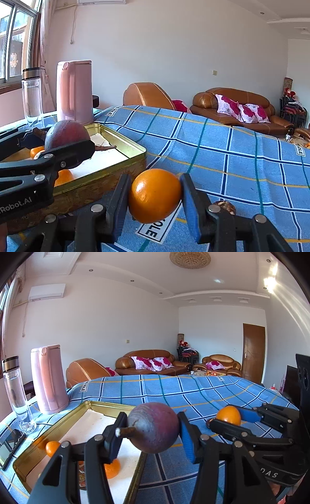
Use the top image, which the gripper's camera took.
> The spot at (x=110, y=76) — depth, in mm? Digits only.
2401
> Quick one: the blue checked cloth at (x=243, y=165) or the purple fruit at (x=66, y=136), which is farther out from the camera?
blue checked cloth
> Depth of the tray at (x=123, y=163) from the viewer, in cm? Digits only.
23.9
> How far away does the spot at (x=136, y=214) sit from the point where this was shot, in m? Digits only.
0.090
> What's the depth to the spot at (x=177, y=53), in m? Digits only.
2.498
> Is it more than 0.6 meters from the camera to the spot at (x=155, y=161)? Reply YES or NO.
NO
